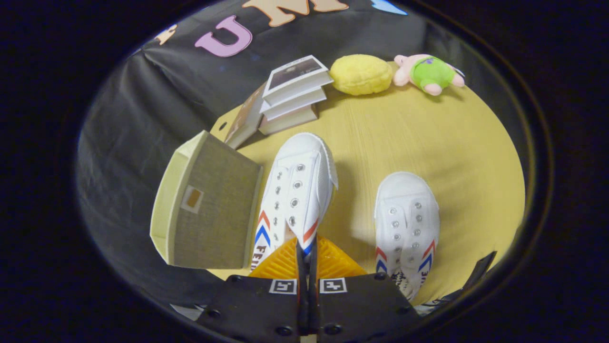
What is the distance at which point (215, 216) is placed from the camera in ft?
0.747

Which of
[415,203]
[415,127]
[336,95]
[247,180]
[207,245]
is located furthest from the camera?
[336,95]

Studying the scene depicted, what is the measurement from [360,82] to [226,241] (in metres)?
0.464

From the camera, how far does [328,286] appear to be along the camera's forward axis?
6.1 cm

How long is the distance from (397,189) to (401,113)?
0.206 m

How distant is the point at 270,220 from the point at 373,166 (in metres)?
0.192

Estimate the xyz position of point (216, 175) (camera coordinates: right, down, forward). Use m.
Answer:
(-0.162, -0.005, 0.241)

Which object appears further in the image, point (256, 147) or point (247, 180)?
point (256, 147)

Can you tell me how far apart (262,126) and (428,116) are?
399 millimetres

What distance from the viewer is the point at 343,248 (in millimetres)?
215

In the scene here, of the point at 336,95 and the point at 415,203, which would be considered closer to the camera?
the point at 415,203

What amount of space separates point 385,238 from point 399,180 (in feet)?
0.286

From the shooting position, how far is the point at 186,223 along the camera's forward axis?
17.3 cm

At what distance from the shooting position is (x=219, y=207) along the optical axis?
0.240 m

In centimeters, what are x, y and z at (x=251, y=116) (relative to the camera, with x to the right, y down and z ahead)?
(-15.3, -19.0, 37.2)

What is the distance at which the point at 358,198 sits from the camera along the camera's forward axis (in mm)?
240

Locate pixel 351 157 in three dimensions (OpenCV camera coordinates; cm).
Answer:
(7.8, -4.1, 27.5)

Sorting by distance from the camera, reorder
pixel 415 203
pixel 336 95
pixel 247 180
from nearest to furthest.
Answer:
1. pixel 415 203
2. pixel 247 180
3. pixel 336 95

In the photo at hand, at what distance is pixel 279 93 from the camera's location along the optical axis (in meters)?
0.306

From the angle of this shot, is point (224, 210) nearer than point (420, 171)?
No

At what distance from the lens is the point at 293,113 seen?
13.42 inches

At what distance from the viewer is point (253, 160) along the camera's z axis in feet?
1.298

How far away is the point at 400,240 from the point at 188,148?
44.1cm
